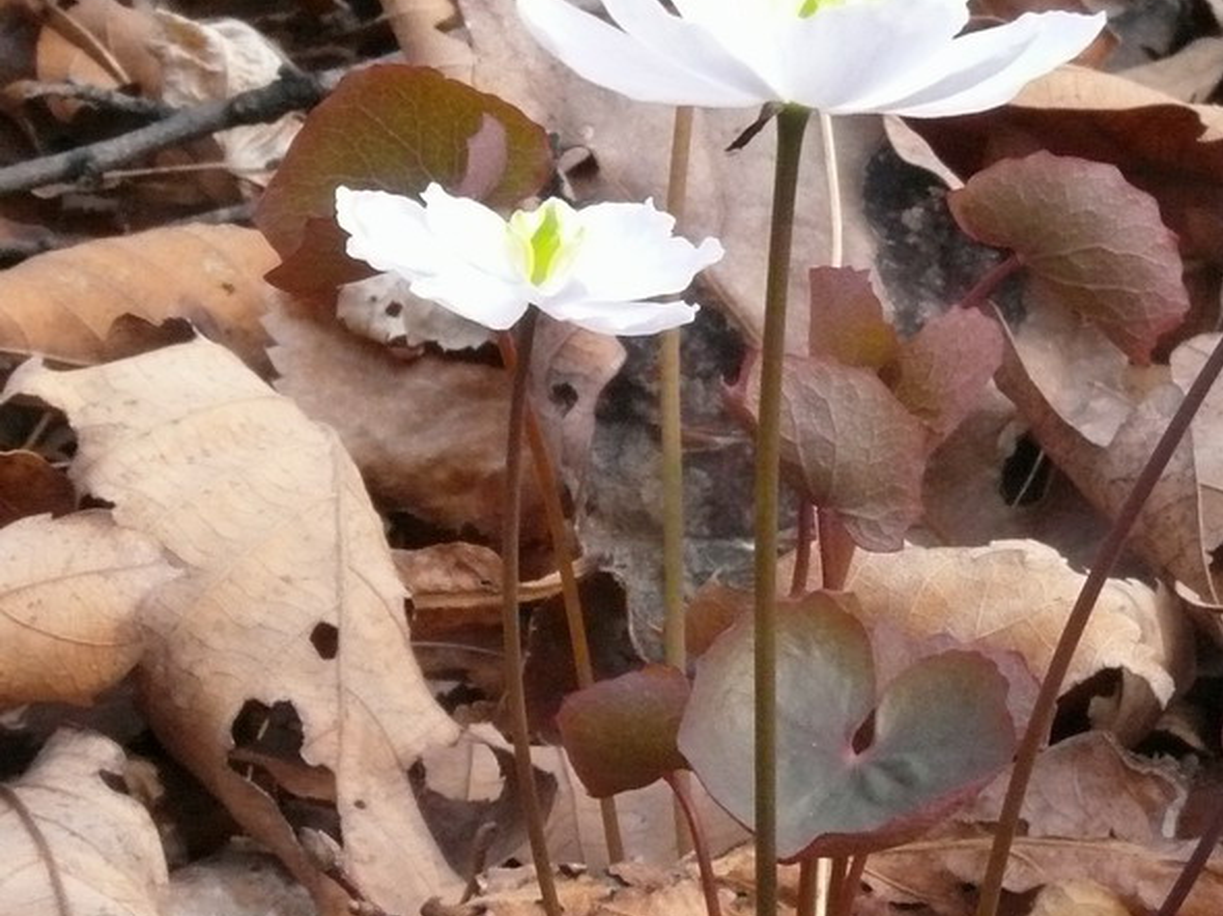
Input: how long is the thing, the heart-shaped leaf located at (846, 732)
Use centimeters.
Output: roughly 1.7 centimetres
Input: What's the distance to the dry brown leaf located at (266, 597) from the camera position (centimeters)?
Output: roughly 19.5 centimetres
